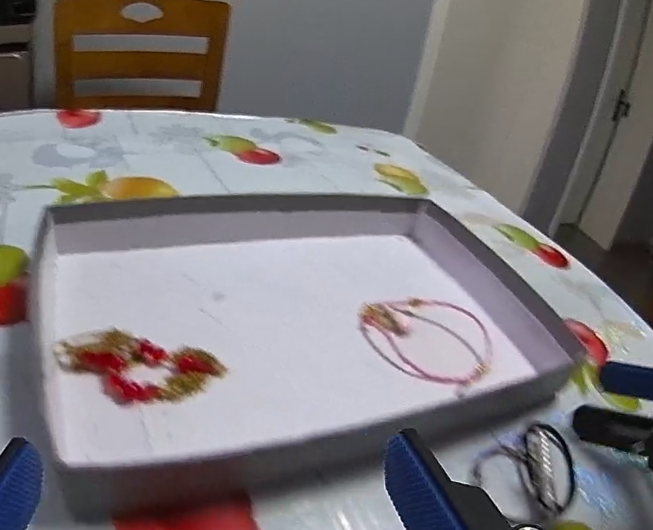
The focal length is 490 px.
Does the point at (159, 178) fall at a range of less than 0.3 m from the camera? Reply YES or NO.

NO

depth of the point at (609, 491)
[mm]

about 230 mm

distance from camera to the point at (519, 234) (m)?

about 0.519 m

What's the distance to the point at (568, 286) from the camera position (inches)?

about 17.5 in

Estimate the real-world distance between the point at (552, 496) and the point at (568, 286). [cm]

about 27.1 cm

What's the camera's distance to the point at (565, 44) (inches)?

about 78.5 in

